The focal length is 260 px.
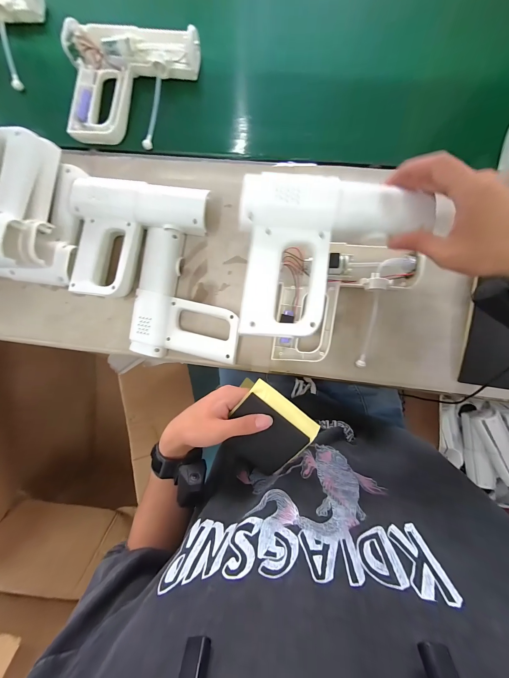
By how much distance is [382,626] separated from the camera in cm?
17.0

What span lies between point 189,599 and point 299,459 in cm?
18.3

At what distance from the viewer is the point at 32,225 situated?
0.35 m

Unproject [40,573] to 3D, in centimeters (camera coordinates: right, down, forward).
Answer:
(-60.3, 66.2, 71.9)

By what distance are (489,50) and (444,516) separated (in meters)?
1.07

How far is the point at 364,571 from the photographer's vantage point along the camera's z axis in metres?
0.21

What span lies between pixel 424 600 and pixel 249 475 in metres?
0.22

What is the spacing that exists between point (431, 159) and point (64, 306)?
54.6 cm

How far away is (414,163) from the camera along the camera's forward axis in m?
0.24

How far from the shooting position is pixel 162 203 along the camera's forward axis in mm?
383

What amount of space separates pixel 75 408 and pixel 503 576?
1405mm

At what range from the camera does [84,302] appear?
451mm

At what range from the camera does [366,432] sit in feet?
1.44

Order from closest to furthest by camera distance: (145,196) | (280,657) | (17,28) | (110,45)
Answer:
(280,657) < (145,196) < (110,45) < (17,28)

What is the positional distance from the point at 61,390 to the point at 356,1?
67.34 inches

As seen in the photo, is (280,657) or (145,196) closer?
(280,657)

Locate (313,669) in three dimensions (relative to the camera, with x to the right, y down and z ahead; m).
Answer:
(0.036, 0.202, 0.156)

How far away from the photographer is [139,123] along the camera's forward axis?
0.46 m

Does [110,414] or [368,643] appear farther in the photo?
[110,414]

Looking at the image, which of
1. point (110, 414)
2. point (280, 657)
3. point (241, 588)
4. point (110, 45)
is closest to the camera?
point (280, 657)

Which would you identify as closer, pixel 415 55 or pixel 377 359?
pixel 377 359

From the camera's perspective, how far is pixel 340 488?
0.32m

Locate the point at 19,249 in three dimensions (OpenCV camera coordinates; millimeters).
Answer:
(-321, -122, 349)
